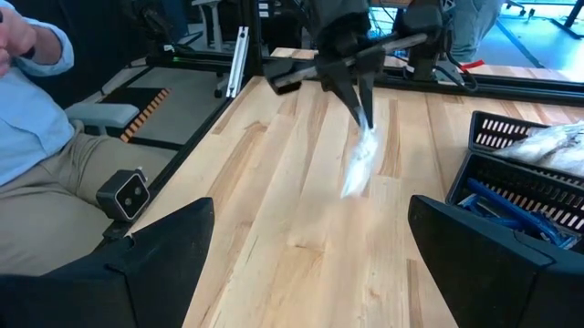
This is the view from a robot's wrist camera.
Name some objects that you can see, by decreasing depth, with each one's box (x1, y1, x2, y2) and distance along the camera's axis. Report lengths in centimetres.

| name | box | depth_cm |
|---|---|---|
| office chair | [65, 103, 140, 135] | 86.9 |
| black plastic basket | [468, 111, 584, 187] | 45.1 |
| black plastic basket | [446, 153, 584, 233] | 35.4 |
| black square camera | [97, 169, 151, 222] | 33.9 |
| blue plastic tool | [467, 179, 576, 248] | 31.6 |

